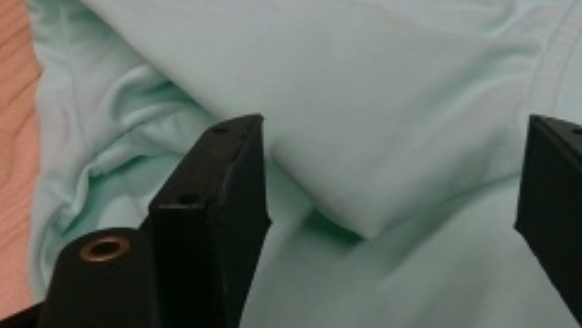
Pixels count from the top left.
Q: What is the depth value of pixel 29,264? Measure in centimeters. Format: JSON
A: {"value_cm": 11.6}
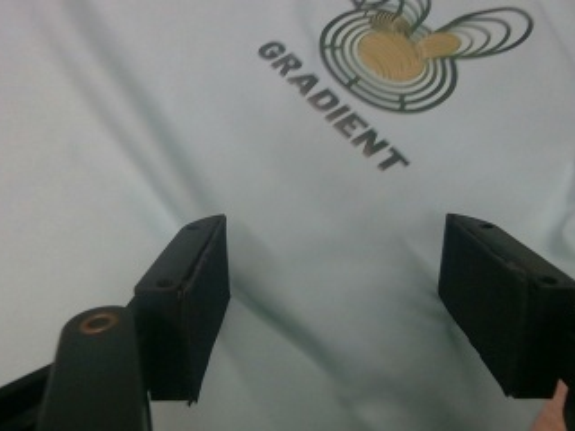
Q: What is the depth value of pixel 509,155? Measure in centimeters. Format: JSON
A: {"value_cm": 10.8}
